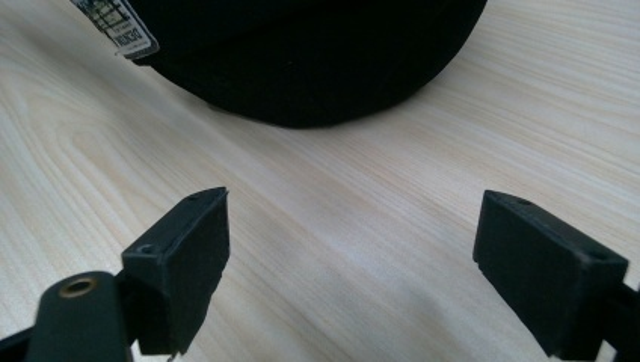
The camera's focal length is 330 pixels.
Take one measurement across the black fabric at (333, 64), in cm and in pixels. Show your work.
Real span ≈ 13.9 cm
Edge pixels: (139, 64), (446, 64)
Span in the image = 446 − 139 = 307 px
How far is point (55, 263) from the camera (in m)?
0.135
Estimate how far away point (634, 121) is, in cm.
17.0
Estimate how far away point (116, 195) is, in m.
0.154
